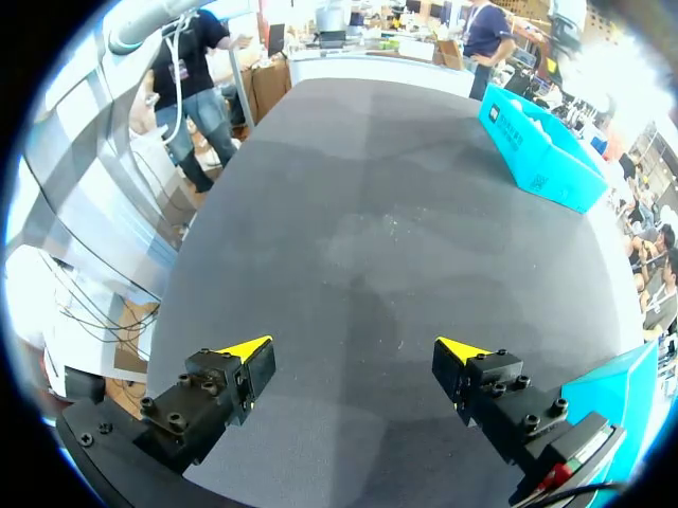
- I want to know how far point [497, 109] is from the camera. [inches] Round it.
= 16
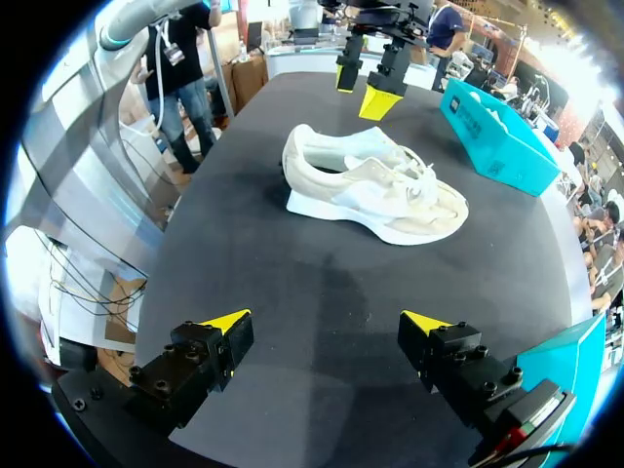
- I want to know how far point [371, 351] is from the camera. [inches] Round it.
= 9
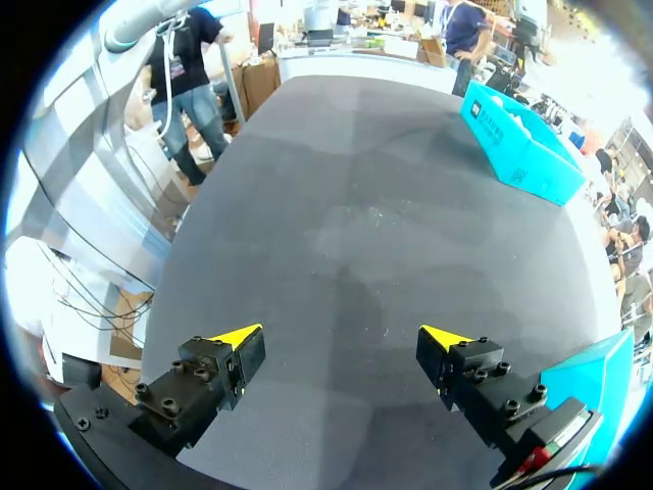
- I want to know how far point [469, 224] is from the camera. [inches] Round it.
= 13
